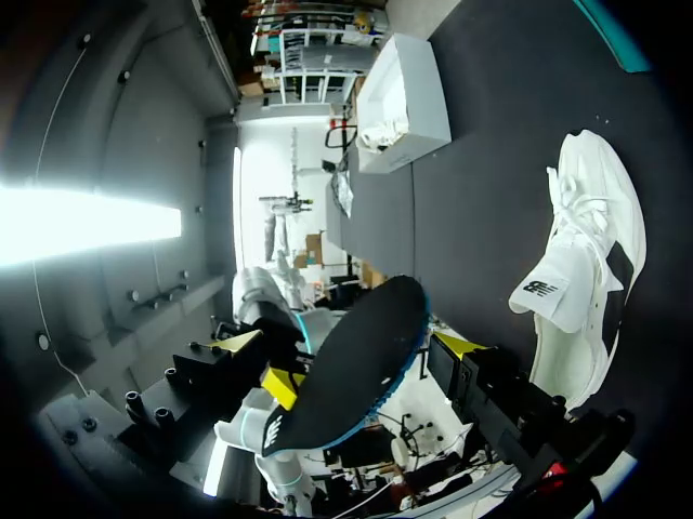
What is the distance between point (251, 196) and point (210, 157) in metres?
1.404

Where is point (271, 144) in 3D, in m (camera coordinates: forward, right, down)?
(4.387, -1.675, -2.413)

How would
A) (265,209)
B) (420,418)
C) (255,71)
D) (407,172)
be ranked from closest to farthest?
1. (407,172)
2. (265,209)
3. (420,418)
4. (255,71)

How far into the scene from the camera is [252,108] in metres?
4.059

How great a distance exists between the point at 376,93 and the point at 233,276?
15.578ft

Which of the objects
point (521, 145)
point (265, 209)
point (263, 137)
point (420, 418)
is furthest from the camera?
point (263, 137)

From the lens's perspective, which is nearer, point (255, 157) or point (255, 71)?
point (255, 71)

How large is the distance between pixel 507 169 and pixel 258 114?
5.359 metres

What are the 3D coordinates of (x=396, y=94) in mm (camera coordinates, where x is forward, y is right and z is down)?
(571, 150, -496)

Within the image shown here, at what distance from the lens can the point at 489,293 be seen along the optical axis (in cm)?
33.3

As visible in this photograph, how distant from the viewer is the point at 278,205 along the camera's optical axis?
5.274 feet

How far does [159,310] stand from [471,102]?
132.59 inches

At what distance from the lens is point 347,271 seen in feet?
15.755

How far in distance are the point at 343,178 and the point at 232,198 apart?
3838 mm

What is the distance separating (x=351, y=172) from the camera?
1302mm

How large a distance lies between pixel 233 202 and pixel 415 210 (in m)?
4.655

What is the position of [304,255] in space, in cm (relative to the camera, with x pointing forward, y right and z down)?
(425.7, -81.4, 1.2)

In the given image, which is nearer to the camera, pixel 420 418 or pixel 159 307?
pixel 420 418

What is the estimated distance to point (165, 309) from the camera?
222.7 cm

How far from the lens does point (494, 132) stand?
27.3cm

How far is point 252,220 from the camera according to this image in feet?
14.836

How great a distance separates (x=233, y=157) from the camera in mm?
4195

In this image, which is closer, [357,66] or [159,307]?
[159,307]
